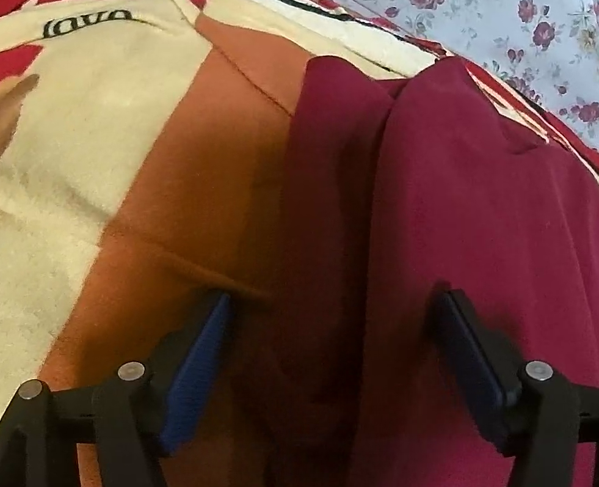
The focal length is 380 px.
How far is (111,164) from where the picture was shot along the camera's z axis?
0.13 metres

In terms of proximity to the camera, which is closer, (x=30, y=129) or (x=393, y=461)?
(x=393, y=461)

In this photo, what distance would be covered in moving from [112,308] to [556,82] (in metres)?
0.34

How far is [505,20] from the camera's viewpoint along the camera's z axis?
0.693 feet

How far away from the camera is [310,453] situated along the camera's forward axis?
0.326 ft

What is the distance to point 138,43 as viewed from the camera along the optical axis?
15.2cm

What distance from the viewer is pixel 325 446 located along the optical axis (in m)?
0.10

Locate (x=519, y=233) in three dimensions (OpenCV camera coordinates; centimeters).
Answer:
(9.0, -0.2, 13.5)

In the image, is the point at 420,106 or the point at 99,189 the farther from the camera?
the point at 420,106

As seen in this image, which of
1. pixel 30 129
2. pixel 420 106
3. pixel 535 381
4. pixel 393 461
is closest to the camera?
pixel 535 381

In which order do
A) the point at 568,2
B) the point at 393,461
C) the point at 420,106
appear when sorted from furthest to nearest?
the point at 568,2 → the point at 420,106 → the point at 393,461

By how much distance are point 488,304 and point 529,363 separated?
5.0 cm

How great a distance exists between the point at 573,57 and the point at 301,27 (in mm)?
223

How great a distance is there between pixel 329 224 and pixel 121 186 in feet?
0.25

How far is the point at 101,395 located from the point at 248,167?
0.10m

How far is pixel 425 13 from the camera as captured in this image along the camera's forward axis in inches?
8.77

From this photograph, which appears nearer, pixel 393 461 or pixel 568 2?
pixel 393 461

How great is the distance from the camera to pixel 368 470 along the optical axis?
0.09 metres

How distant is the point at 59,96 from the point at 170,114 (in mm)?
51

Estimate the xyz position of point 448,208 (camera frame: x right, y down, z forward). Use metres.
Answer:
(0.053, -0.012, 0.127)

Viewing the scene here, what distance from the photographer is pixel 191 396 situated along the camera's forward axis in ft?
0.27

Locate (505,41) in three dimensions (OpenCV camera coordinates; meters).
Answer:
(0.155, -0.151, 0.223)

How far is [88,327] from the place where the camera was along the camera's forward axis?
4.13 inches
